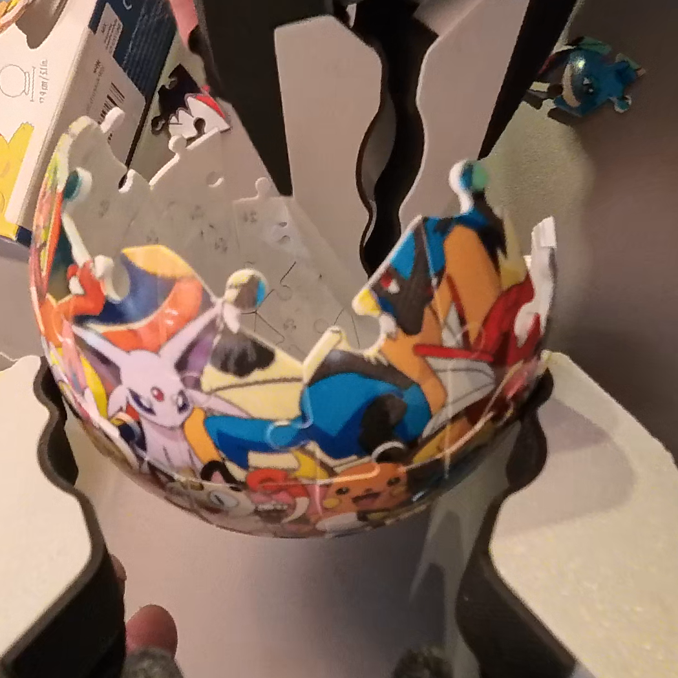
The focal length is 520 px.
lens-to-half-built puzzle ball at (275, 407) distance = 8 cm
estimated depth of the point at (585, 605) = 7 cm
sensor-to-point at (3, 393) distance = 10 cm
